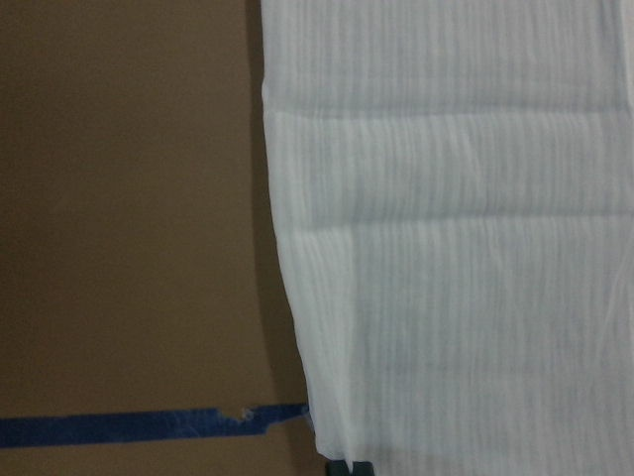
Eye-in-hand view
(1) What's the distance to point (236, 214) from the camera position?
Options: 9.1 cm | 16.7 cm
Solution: 16.7 cm
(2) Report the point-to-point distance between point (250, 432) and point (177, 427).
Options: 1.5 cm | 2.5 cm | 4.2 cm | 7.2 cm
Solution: 2.5 cm
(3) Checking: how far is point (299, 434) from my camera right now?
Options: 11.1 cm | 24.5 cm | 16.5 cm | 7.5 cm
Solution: 16.5 cm
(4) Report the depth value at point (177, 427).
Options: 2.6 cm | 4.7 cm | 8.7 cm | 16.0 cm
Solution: 16.0 cm
